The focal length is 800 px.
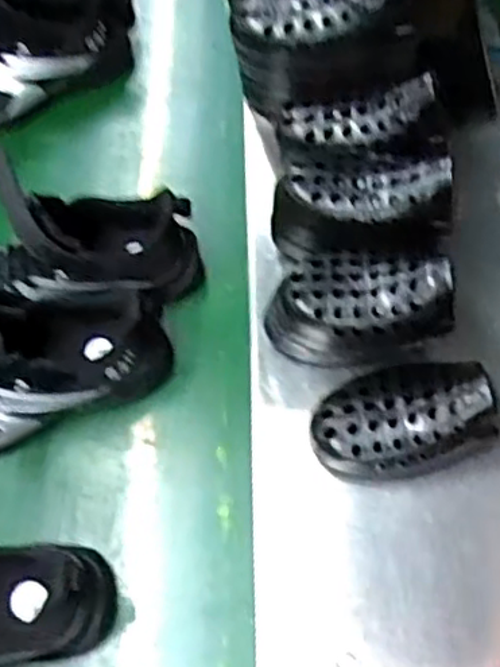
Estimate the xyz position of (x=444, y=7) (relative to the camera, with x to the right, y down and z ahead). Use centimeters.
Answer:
(20.4, -34.3, 80.9)

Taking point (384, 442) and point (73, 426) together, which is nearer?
point (384, 442)

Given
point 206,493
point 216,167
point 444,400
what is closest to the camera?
point 444,400

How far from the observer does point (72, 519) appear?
0.612 m

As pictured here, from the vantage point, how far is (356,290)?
55.3 cm

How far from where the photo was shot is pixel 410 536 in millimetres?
555

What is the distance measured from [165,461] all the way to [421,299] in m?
0.231

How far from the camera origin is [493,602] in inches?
21.19

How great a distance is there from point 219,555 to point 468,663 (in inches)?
7.05

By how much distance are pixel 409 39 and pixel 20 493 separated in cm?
46.0

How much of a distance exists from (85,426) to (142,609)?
14.2 centimetres

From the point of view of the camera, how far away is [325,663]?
53.5 centimetres

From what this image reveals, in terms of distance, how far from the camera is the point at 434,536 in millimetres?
554

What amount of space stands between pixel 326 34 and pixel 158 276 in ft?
0.772

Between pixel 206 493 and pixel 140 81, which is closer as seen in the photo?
pixel 206 493

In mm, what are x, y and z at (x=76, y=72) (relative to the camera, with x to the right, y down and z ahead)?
(-169, -254, 761)

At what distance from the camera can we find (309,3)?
1.979ft

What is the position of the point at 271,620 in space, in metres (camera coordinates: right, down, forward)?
(0.015, 0.190, 0.557)

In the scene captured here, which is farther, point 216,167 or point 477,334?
point 216,167

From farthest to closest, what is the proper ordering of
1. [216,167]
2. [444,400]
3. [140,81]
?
1. [140,81]
2. [216,167]
3. [444,400]

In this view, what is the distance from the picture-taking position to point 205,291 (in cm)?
67.7

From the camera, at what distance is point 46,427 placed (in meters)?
0.630

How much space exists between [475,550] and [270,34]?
41.0 centimetres
